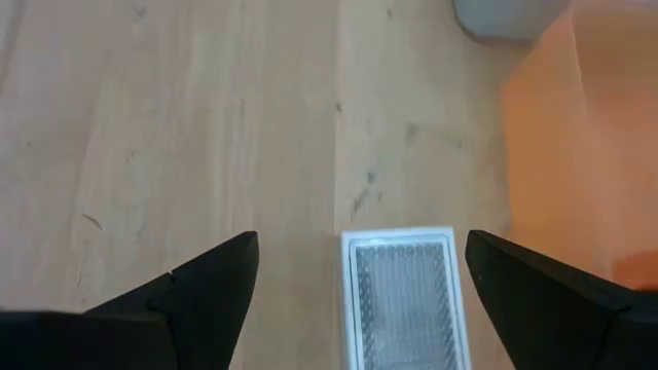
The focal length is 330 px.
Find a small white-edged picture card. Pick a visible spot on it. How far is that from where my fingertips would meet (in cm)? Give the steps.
Where the fingertips would meet: pixel (362, 243), depth ≈ 10.9 cm
Small white-edged picture card: pixel (400, 298), depth ≈ 17.6 cm
Ahead = object depth - fingertip depth = 17.6 - 10.9 = 6.7 cm
Right of the fingertips ≈ 2.7 cm
Down from the fingertips ≈ 4.1 cm
Distance = √(ahead² + right² + down²) = √(6.7² + 2.7² + 4.1²) = 8.3 cm
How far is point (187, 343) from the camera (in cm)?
6.4
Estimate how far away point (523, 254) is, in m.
0.085
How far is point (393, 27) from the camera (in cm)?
23.4
